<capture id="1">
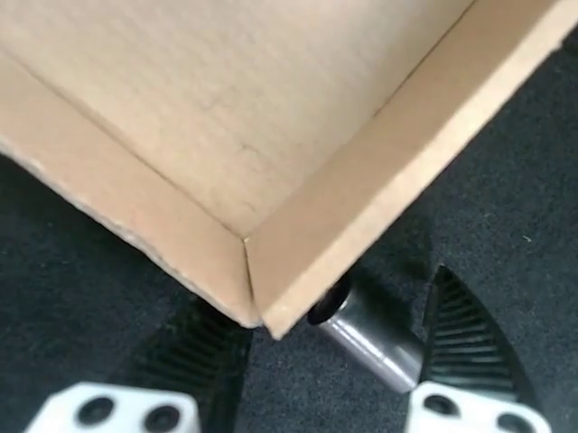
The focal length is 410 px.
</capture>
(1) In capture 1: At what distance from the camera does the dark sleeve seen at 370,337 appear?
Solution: About 0.113m
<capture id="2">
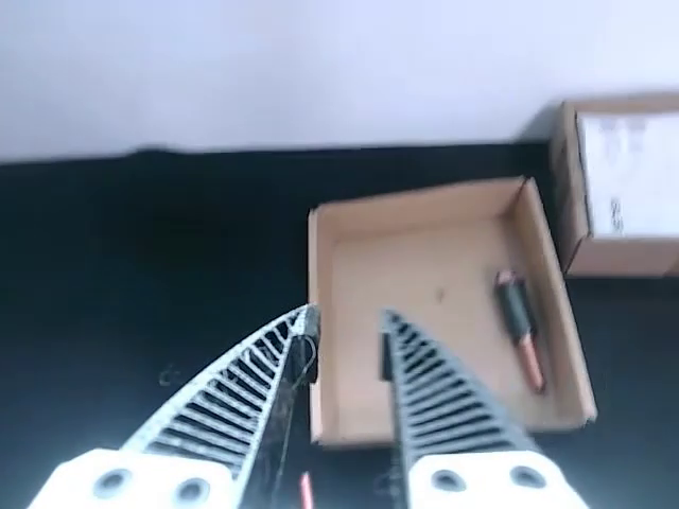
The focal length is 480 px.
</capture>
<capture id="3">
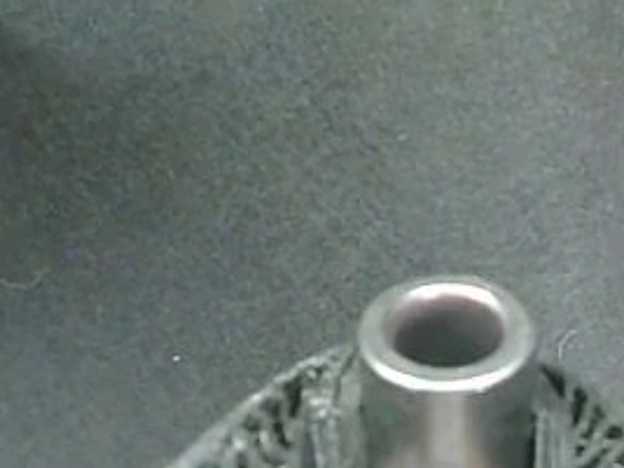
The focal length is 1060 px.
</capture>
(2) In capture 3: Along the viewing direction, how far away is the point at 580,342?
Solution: About 0.225m
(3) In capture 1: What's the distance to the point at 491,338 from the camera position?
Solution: About 0.092m
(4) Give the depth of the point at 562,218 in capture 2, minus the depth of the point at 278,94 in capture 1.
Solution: 0.207m
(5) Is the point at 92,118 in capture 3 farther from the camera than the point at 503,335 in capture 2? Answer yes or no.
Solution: No
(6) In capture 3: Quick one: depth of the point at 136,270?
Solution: About 0.246m
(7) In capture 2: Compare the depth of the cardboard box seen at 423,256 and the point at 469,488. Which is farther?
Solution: The cardboard box seen at 423,256
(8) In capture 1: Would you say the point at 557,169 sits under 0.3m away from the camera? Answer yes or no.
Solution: Yes
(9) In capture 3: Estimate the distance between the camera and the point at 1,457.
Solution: About 0.260m
